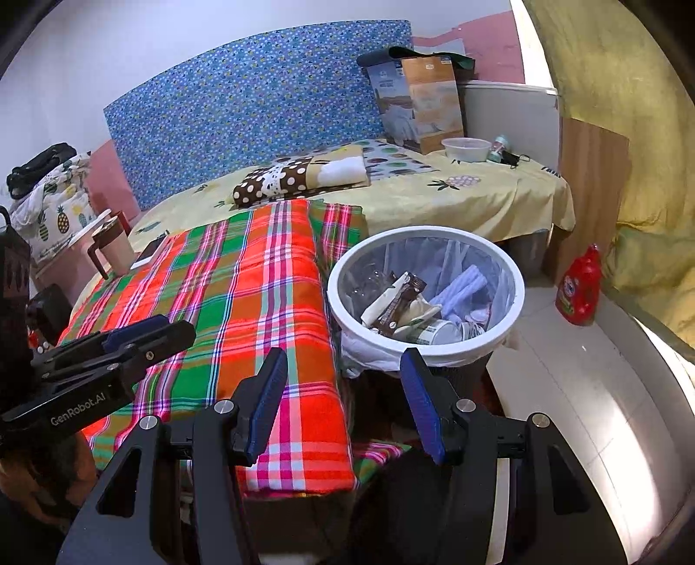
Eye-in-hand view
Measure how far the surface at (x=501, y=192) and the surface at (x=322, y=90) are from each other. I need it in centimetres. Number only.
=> 114.4
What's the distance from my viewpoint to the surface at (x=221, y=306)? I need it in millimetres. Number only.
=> 325
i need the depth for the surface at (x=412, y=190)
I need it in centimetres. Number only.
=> 74.0
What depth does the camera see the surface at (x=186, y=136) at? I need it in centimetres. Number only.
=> 117.5
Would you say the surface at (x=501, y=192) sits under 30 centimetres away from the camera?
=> No.
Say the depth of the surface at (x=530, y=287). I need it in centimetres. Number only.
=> 91.0
